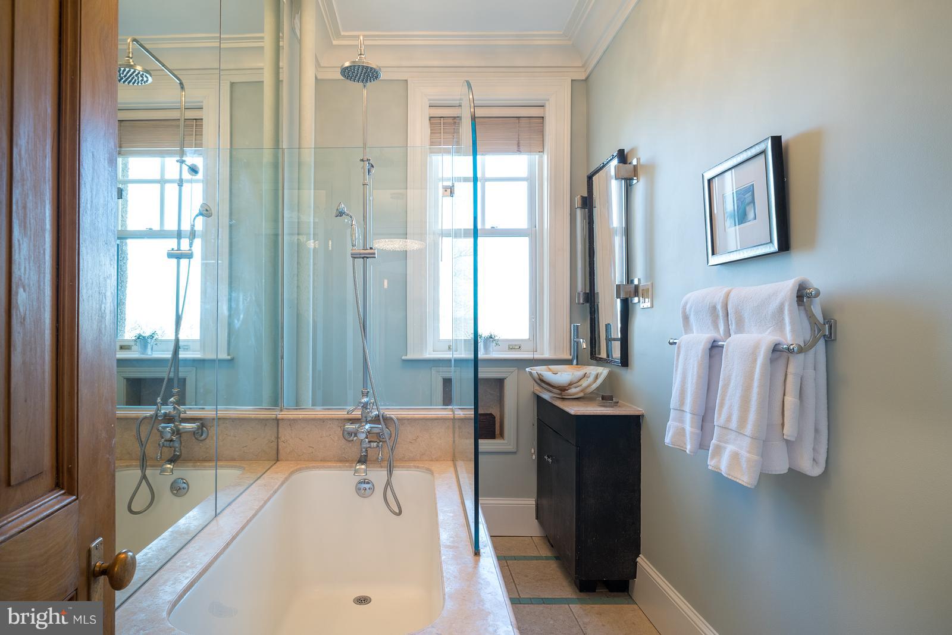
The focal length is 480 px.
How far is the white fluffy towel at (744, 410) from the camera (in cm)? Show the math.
Edges: (753, 334), (731, 479)
Real size ≈ 38.3 cm
Apparent size = √((753 - 731)² + (479 - 334)²) = 147 px
Depth = focal length × real size / apparent size = 480 × 38.3 / 147 = 125.1 cm
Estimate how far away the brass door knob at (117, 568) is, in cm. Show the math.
Edges: (92, 571), (136, 571)
Real size ≈ 6.7 cm
Apparent size = 136 - 92 = 44 px
Depth = focal length × real size / apparent size = 480 × 6.7 / 44 = 73.1 cm
